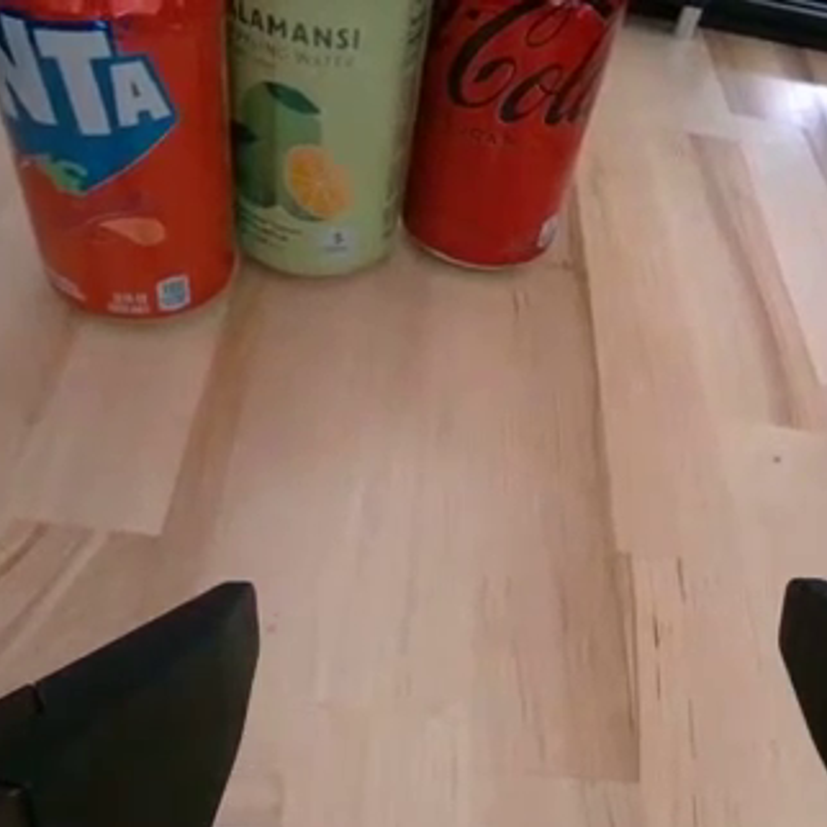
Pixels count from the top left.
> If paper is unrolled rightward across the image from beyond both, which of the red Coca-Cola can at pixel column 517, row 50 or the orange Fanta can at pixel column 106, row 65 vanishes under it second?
the red Coca-Cola can
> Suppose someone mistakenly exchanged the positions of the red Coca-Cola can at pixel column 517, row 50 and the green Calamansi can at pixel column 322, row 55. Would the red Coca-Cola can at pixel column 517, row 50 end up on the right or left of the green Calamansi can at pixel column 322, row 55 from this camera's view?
left
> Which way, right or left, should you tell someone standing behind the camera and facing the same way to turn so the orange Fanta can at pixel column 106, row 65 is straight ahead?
left
